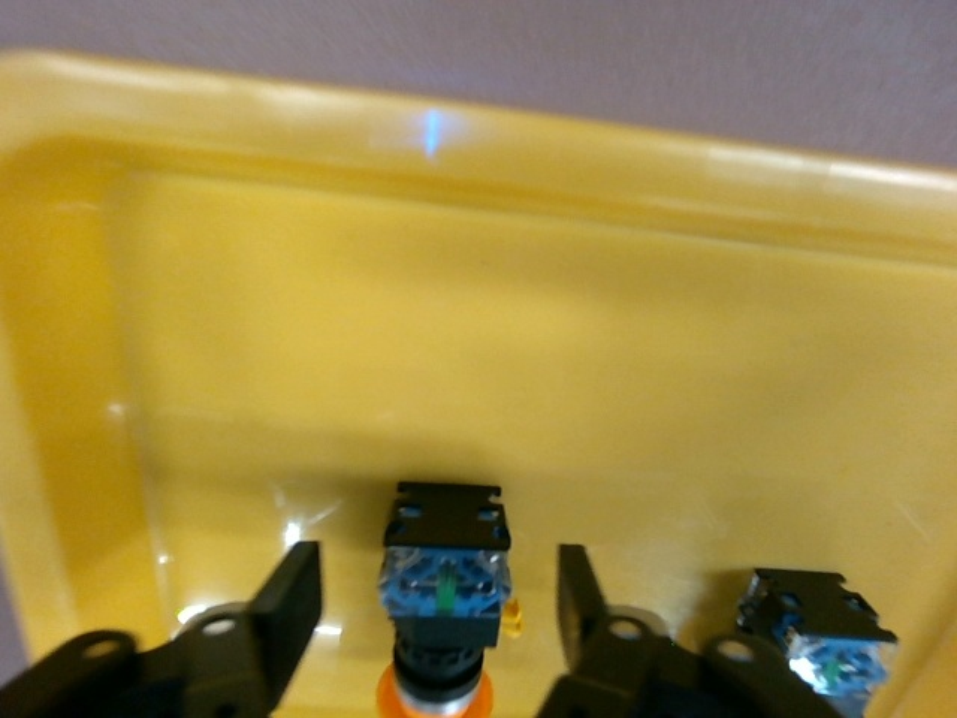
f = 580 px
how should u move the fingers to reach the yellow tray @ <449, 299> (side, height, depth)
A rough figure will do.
2mm right; 77mm up; 2mm forward
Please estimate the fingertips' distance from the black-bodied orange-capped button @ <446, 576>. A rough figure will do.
5mm
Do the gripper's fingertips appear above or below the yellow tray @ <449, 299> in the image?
below
